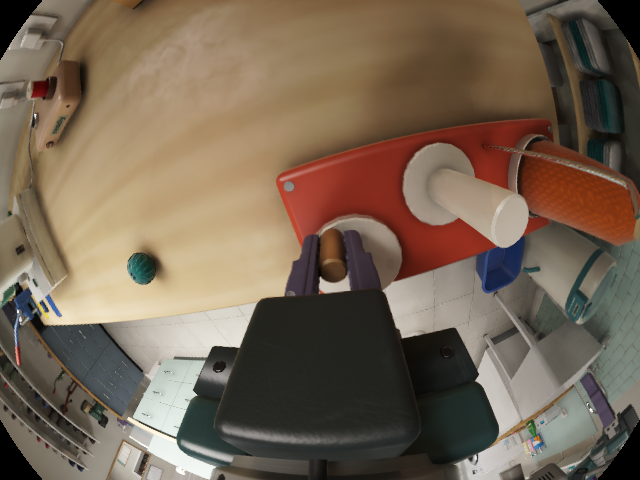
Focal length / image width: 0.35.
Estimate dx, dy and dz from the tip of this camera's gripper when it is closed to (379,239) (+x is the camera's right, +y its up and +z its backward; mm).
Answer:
(39, 2, -7)

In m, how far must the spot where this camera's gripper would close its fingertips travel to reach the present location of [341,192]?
0.041

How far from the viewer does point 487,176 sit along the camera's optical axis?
15.9 centimetres

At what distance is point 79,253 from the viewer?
26.0 cm

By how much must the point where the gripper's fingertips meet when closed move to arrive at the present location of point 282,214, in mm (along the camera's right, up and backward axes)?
(-47, 27, -48)

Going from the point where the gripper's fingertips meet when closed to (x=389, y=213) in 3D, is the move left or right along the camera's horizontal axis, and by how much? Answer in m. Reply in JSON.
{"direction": "right", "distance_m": 0.050}

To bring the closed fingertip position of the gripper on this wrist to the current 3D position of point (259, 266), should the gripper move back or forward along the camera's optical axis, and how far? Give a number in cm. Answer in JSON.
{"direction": "forward", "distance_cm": 7.5}

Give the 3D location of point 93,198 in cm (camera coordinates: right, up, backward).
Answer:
(-35.4, 6.5, -21.1)

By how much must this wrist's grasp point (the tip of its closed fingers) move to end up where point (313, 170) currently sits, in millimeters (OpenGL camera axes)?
(-15, 56, 0)

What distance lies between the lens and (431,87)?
155 millimetres

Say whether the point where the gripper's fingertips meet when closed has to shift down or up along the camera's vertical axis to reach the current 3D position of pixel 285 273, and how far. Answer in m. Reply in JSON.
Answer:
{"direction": "down", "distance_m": 0.036}

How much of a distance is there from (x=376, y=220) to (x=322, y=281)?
72 mm

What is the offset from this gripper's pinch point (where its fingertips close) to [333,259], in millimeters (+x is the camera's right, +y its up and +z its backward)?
(-2, -10, 39)

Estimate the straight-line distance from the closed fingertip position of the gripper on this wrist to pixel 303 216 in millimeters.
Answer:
36

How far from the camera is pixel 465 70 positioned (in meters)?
0.141

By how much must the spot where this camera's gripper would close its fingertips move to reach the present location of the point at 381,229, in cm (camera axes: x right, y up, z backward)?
(4.0, 1.0, -0.4)

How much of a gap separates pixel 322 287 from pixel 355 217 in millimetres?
71

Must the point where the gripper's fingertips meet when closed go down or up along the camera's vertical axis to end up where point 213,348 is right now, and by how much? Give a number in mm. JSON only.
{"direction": "down", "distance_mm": 35}

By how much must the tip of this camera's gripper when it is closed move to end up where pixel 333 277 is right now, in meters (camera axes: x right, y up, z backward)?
(-0.001, -0.021, 0.035)

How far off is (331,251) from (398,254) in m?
0.074
